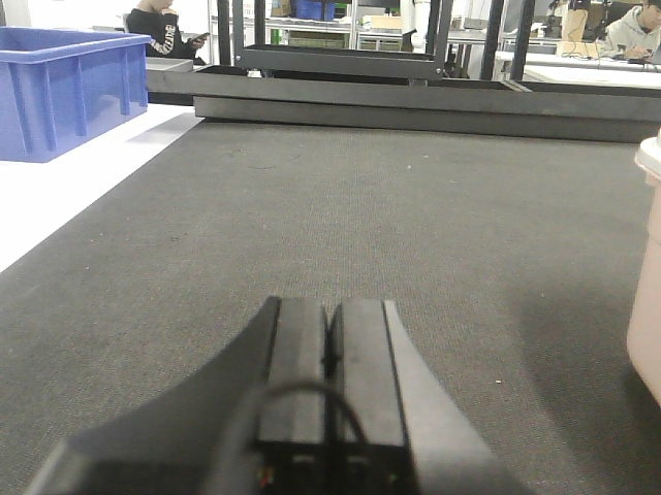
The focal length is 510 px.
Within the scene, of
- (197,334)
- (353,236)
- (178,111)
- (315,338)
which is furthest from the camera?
(178,111)

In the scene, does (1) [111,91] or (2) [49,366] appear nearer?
(2) [49,366]

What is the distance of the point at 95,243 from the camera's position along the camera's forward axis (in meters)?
0.487

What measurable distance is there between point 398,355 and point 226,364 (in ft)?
0.100

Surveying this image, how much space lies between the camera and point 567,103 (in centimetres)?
93.3

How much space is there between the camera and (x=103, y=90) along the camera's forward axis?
87.2cm

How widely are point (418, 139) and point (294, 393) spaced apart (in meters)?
0.879

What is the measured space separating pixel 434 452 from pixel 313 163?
0.699 meters

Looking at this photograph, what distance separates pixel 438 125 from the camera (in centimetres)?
95.8

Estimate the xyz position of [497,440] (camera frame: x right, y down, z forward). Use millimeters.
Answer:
(96, 117, 277)

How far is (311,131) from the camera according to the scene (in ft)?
3.100

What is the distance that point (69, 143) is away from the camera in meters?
0.804

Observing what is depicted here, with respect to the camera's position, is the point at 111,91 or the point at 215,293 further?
the point at 111,91

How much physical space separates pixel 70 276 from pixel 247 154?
0.404 m

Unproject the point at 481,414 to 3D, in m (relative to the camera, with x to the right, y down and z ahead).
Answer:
(0.094, 0.110, 0.295)

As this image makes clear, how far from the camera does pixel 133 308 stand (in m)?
0.379

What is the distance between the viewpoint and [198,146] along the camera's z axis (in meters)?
0.828
